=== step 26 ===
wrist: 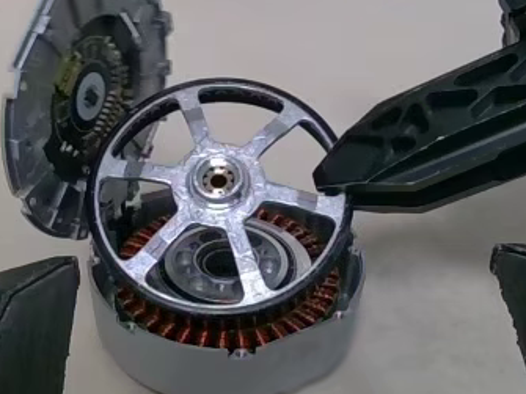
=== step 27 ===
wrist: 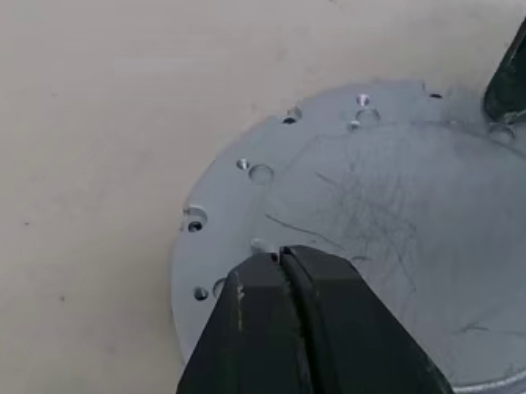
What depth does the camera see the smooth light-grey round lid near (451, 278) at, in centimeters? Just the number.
11.6

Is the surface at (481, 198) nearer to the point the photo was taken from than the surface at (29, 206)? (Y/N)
Y.

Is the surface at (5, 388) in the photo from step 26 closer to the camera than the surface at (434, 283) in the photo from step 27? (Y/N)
Y.

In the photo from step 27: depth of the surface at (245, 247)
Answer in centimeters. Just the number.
12.2

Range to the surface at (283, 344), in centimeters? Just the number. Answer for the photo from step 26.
16.1

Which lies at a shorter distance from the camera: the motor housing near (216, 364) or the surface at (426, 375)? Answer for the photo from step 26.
motor housing near (216, 364)

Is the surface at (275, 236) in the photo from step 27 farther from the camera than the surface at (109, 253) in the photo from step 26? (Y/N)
N.

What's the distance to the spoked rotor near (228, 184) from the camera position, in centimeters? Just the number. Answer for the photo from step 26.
17.6

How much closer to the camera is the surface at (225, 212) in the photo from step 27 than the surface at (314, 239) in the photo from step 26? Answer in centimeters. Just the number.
5.2

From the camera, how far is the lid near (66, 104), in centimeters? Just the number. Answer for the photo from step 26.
16.0

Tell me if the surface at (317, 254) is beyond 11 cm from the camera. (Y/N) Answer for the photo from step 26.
Y.

